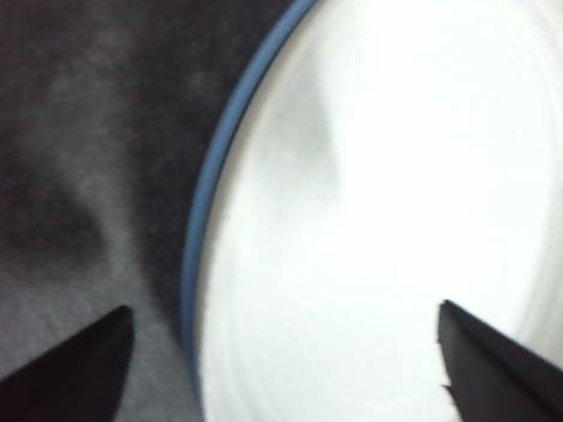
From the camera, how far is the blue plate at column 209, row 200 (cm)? Roughly 13.6 cm
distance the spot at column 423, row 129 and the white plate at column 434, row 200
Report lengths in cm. Roughly 2.7 cm
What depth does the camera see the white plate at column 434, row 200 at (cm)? Roughly 18.5 cm
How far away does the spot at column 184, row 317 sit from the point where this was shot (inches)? Roughly 6.1 in
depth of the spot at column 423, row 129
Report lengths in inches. Roughly 6.8 in
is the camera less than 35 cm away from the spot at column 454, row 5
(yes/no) Yes
